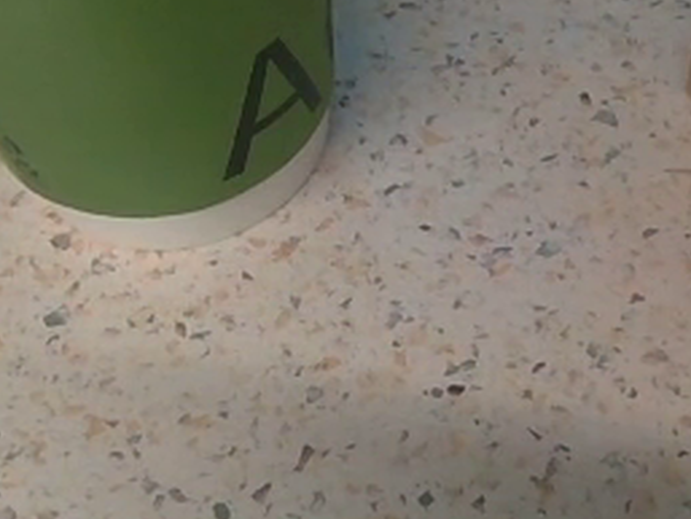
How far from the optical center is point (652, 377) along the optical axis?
7.09 inches

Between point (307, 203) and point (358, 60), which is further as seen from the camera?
point (358, 60)

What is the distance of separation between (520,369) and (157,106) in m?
0.075

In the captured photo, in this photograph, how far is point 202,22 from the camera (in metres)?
0.158

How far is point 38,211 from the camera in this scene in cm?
21.8

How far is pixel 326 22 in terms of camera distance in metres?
0.188

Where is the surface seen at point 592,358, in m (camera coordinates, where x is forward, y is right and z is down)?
(0.184, 0.044, 0.018)

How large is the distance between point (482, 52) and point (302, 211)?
0.056 meters

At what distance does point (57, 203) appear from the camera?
202mm

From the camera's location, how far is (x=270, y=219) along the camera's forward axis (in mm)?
210

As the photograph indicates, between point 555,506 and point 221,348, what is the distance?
66 millimetres

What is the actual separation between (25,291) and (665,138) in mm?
128

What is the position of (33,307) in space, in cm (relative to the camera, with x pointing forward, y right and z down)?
(20.5, -5.6, 0.9)

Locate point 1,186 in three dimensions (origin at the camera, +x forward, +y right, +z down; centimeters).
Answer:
(22.3, -6.8, -1.5)

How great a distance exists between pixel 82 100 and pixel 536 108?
95mm

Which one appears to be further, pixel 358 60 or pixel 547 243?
pixel 358 60

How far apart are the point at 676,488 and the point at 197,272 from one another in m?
0.096

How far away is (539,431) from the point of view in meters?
0.178

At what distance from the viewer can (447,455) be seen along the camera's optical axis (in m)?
0.178

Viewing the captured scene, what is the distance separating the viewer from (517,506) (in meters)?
0.171
